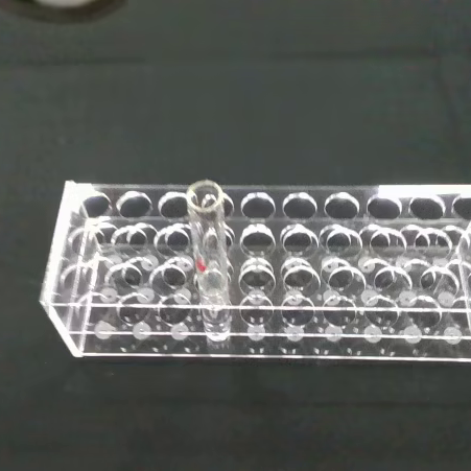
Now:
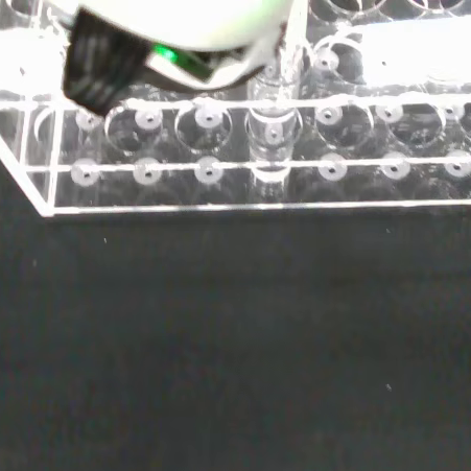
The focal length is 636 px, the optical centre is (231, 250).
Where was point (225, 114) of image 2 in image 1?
[192, 297]
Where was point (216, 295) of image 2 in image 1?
[180, 412]
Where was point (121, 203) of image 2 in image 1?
[125, 351]
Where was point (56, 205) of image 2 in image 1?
[84, 351]
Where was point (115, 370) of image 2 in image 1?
[113, 458]
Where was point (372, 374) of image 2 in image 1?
[272, 466]
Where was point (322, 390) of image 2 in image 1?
out of view
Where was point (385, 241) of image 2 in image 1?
[287, 381]
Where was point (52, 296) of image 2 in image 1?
[78, 409]
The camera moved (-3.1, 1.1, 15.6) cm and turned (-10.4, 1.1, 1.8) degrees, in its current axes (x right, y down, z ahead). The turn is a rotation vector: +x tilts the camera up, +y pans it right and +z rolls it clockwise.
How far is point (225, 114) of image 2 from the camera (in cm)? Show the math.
Match in image 1: (192, 297)
Lens distortion: small
With the camera's turn undone = (192, 297) rotated by (10.4, -1.1, -1.8) degrees = (179, 183)
Shift in y = 183 - 114 = 69 px
Pixels from centre = 183 - 250 = -67 px
Depth = (focal length * move down - pixels from centre * move ahead) / shift = (636 * 1.1 - (-67) * 15.6) / 69 = (699.6 - (-1045.2)) / 69 = 1744.8 / 69 = 25.3 cm
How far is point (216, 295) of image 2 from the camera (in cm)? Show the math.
Match in image 1: (180, 412)
Lens distortion: small
With the camera's turn undone = (180, 412) rotated by (10.4, -1.1, -1.8) degrees = (173, 295)
Shift in x = 173 - 216 = -43 px
Pixels from centre = 173 - 231 = -58 px
Depth = (focal length * move right - pixels from centre * move ahead) / shift = (636 * (-3.1) - (-58) * 15.6) / (-43) = (-1971.6 - (-904.8)) / (-43) = -1066.8 / (-43) = 24.8 cm
